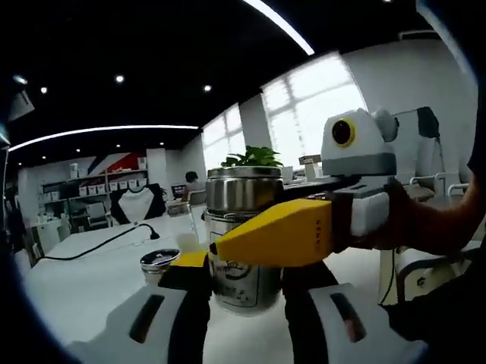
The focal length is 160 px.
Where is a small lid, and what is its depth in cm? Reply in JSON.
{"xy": [244, 171], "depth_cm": 7.6}
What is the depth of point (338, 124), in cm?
12.2
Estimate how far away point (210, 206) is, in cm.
8.0
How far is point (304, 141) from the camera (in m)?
2.353
